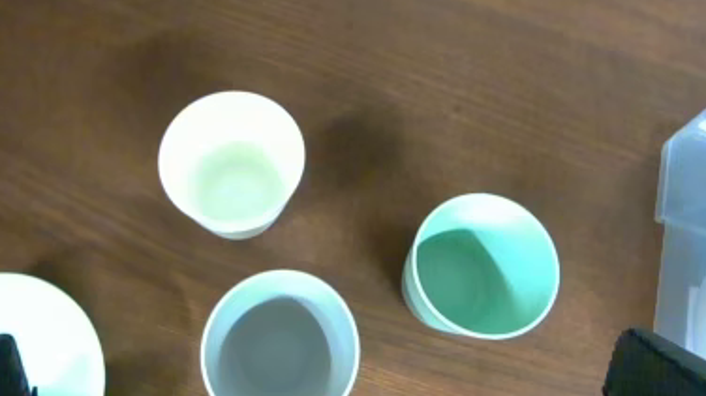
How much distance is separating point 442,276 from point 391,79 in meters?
0.15

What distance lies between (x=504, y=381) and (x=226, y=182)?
0.22 meters

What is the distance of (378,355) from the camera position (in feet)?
1.28

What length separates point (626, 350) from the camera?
96mm

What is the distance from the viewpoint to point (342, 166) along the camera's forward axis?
0.42 metres

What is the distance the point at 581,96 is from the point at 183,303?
0.32 m

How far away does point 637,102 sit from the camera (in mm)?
467

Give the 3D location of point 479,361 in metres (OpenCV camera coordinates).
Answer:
(0.079, 0.102, 0.397)

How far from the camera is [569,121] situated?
45.5 centimetres

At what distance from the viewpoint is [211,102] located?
33.3 cm

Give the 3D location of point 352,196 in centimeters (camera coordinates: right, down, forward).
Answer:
(-0.1, -0.2, 41.7)

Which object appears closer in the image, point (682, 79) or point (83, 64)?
point (83, 64)

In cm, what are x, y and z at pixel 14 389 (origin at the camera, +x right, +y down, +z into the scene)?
(-5.1, 2.9, 9.2)

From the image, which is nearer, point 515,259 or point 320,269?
point 515,259

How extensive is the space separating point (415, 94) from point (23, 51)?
0.28 metres

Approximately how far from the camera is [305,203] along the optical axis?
16.19 inches

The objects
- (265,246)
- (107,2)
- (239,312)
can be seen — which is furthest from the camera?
(107,2)

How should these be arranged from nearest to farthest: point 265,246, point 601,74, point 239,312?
point 239,312 < point 265,246 < point 601,74

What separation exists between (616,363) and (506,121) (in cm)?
36.5

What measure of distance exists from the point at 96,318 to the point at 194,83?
17.0 centimetres

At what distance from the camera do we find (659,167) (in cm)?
45.2

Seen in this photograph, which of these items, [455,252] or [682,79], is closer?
[455,252]

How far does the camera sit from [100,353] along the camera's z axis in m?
0.33
